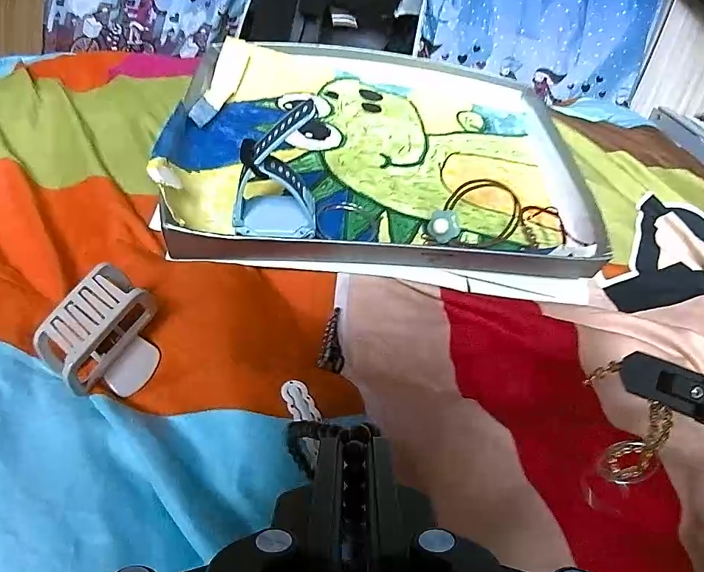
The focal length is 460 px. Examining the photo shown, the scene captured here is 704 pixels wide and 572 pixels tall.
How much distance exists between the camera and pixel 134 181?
335mm

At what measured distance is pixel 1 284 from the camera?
221mm

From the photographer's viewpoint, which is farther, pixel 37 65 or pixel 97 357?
pixel 37 65

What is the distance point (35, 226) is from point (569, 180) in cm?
45.9

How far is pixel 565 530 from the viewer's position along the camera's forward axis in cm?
18.9

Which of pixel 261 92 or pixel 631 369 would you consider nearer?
pixel 631 369

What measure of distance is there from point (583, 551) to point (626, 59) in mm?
1277

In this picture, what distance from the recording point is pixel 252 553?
0.069 meters

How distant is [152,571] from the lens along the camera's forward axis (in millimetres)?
64

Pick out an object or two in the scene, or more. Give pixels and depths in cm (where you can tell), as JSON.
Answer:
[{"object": "gold chain", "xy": [642, 448]}, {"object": "small dark clip", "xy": [332, 344], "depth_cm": 26.8}, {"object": "white clip", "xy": [299, 400], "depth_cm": 21.9}, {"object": "white tray", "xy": [383, 254], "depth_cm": 30.5}]

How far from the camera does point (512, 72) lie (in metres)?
1.076

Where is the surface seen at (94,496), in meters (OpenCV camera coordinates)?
(-0.105, 0.083, 0.148)

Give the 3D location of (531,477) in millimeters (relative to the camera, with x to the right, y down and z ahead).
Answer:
(97, 100, 213)

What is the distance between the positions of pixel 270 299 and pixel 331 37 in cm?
110.0

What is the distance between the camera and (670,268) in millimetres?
431

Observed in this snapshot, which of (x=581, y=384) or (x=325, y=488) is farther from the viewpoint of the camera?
(x=581, y=384)

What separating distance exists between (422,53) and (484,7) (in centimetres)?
21.1

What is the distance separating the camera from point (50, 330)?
174 millimetres
